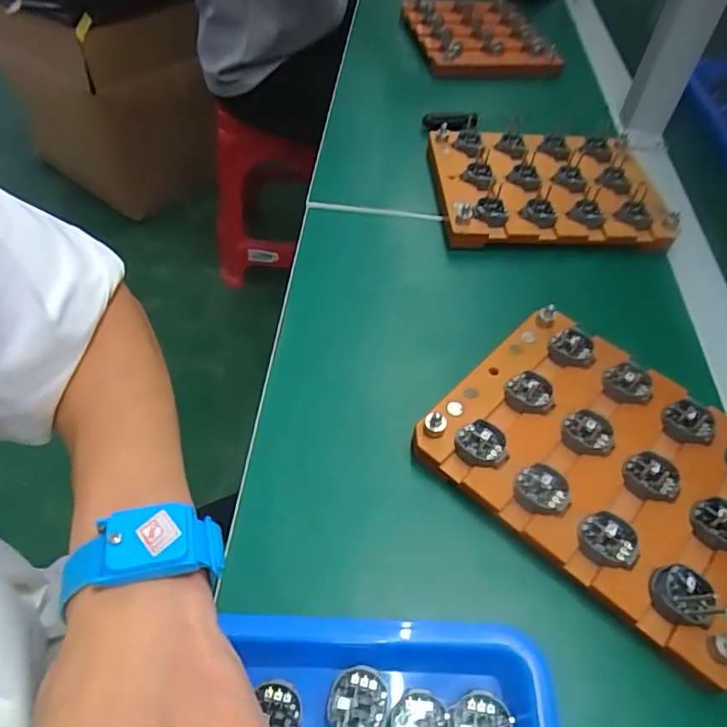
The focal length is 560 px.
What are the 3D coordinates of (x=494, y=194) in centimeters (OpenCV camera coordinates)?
(10.8, -13.9, 46.5)

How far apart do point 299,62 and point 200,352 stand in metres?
0.78

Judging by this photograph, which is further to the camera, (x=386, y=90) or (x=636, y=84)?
(x=386, y=90)

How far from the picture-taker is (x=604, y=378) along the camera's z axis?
35.0 cm

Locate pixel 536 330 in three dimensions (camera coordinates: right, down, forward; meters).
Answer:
(0.116, -0.022, 0.376)

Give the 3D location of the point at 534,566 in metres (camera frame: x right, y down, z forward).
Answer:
(0.088, 0.104, 0.285)

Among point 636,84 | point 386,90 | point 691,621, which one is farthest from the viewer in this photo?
point 386,90

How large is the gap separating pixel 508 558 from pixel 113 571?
19.0 cm

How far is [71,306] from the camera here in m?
0.29

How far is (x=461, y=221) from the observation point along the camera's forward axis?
0.44m

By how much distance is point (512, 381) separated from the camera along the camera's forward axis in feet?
1.12

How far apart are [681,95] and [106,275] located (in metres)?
0.55

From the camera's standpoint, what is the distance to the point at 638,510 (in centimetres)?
29.8

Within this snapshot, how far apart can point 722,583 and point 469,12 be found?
2.419ft

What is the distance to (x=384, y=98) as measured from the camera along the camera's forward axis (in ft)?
3.00

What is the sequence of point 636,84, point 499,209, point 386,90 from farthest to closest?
point 386,90
point 636,84
point 499,209

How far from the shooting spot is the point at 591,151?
53.0cm

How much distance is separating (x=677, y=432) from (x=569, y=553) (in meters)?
0.11

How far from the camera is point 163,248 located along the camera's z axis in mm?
1786

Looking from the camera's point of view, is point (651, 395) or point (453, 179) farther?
point (453, 179)

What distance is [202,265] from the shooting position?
1.74m

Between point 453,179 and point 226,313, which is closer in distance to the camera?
point 453,179

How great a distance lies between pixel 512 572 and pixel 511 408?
9.5 cm
